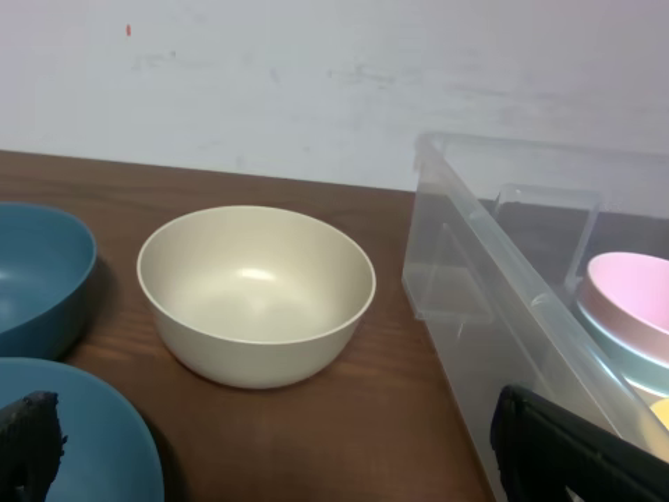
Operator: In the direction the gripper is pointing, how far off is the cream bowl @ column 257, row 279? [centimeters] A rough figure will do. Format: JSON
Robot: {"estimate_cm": 28}
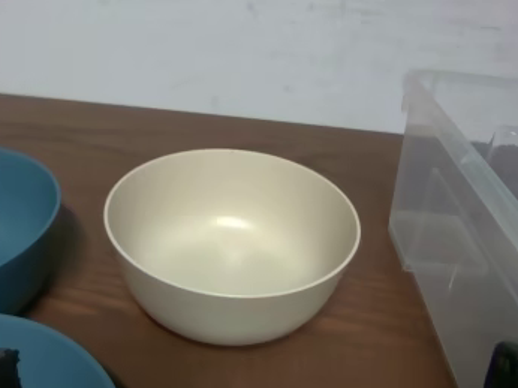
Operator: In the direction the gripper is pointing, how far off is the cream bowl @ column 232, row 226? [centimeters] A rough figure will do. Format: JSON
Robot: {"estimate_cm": 28}
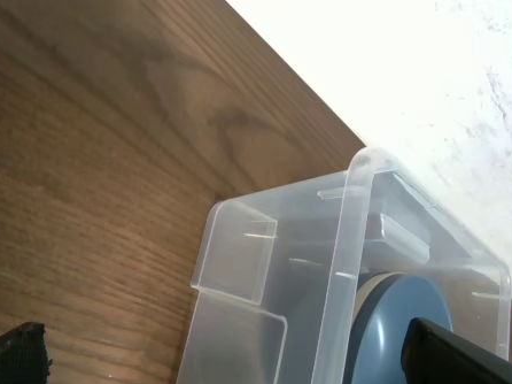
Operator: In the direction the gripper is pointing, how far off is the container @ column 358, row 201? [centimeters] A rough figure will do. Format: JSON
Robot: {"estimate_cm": 10}
